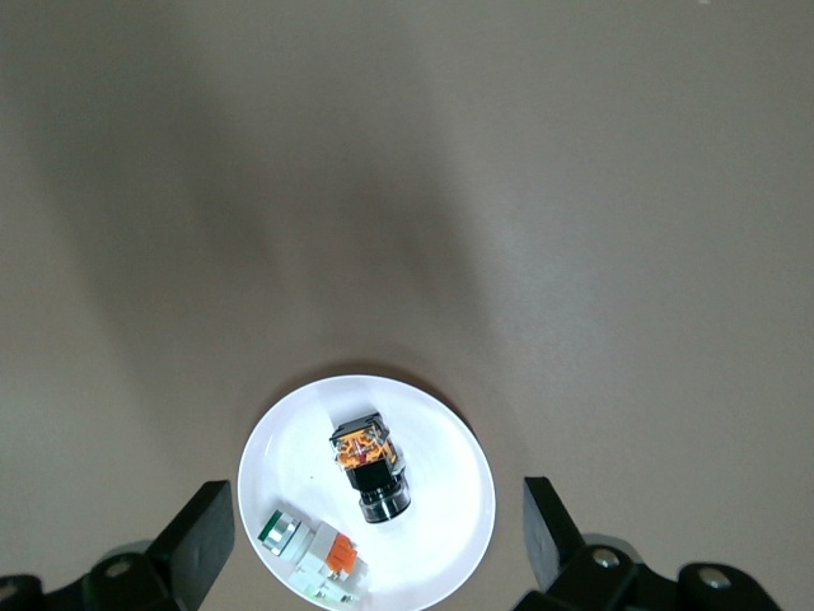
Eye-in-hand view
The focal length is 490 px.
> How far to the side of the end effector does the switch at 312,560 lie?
Probably 0.056 meters to the left.
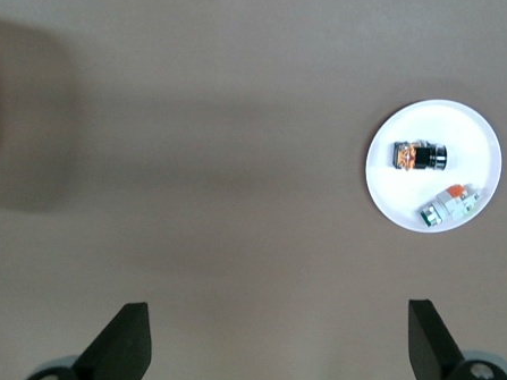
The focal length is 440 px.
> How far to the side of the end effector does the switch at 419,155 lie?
Probably 0.161 meters to the right.
